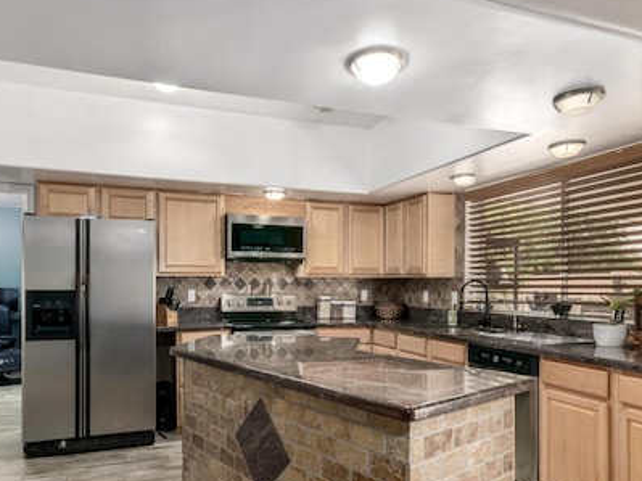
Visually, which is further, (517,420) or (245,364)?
(517,420)

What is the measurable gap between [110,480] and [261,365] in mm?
1956

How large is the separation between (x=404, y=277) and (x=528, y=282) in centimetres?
149

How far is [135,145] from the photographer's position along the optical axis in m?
4.06

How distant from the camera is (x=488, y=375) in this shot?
1859 millimetres

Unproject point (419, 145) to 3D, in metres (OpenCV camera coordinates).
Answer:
(0.77, -0.74, 4.08)

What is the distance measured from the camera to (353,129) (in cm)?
486

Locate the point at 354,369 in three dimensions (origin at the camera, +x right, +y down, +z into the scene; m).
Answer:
(0.14, 0.52, 2.01)

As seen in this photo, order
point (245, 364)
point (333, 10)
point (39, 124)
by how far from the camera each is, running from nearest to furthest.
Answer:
1. point (333, 10)
2. point (245, 364)
3. point (39, 124)

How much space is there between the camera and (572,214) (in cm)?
372

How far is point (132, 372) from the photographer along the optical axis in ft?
13.1

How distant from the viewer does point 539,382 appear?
9.70ft

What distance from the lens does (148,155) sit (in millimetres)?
4086

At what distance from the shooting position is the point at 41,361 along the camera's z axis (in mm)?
3745

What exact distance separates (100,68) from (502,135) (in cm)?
231

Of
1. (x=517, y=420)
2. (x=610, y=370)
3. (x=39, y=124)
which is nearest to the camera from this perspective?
(x=610, y=370)

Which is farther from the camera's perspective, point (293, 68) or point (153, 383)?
point (153, 383)

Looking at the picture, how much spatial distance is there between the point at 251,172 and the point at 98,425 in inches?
94.6

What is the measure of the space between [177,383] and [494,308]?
2.83 metres

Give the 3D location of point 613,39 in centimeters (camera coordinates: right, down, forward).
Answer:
(101, -69, 184)

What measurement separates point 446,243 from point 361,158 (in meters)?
1.13

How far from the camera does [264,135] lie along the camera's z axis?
4536 mm

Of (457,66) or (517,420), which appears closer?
(457,66)
